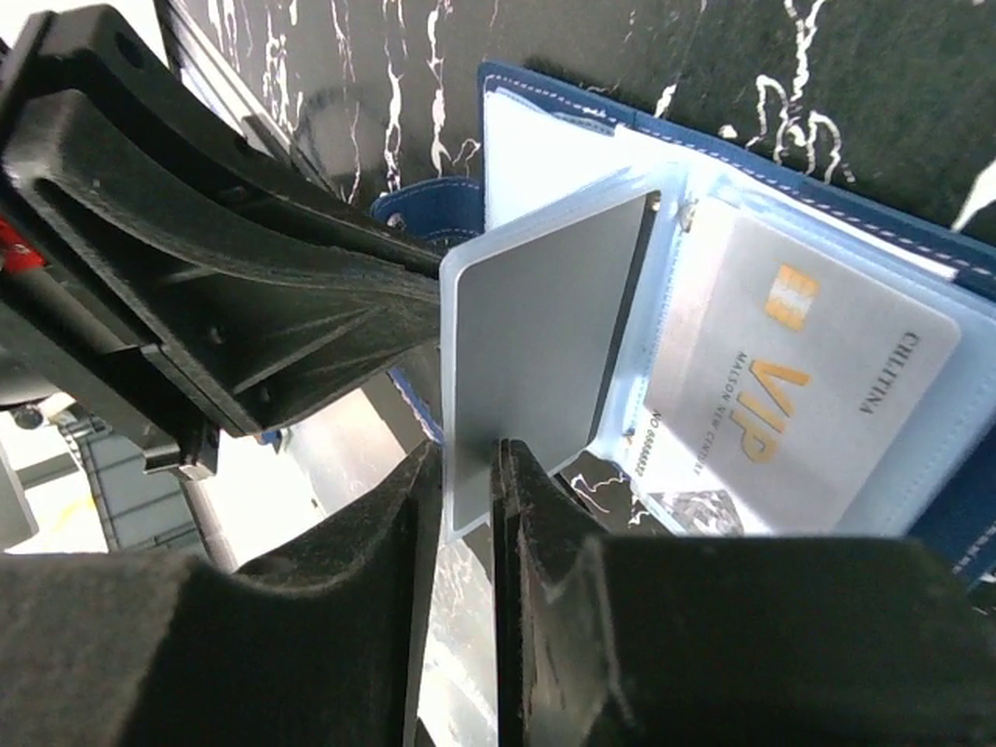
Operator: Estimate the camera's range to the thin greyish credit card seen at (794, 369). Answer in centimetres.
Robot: 11.9
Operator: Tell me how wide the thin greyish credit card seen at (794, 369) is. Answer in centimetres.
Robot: 5.3
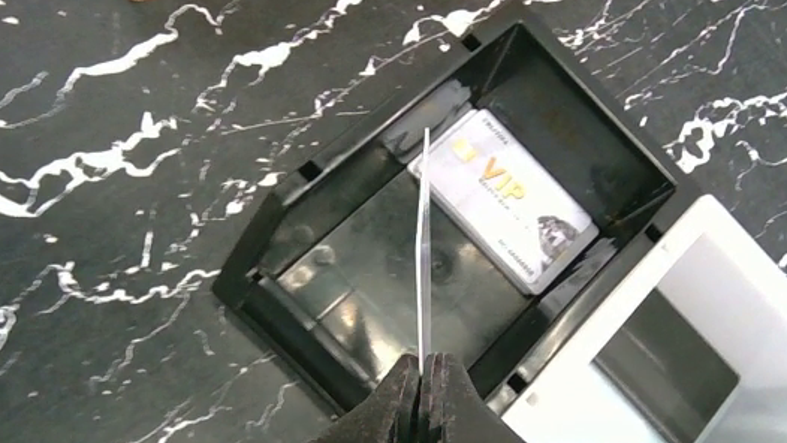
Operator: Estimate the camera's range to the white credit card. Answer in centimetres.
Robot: 31.1
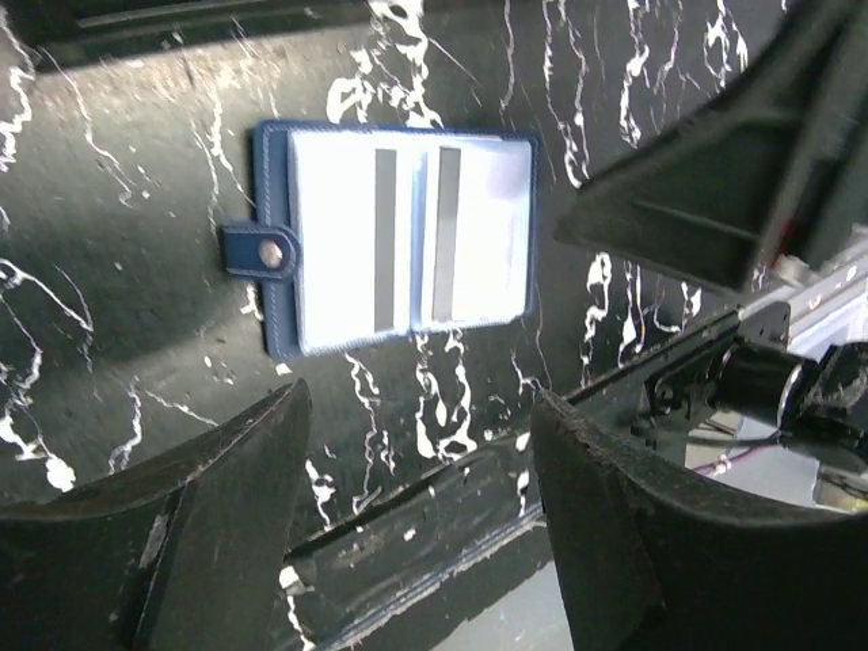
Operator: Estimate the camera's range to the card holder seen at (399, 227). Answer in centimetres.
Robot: 25.2
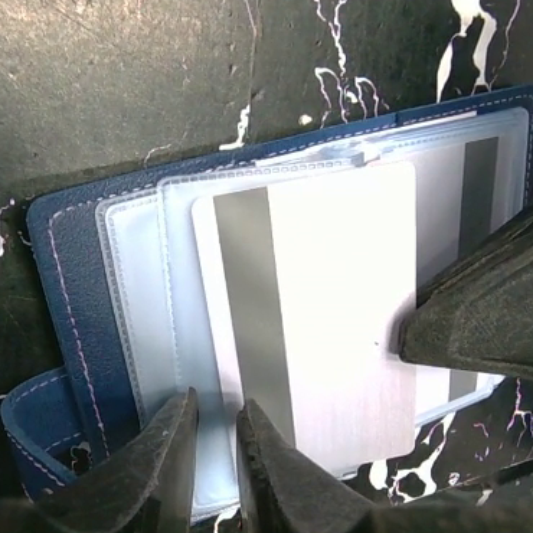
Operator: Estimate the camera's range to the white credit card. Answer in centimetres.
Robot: 13.8
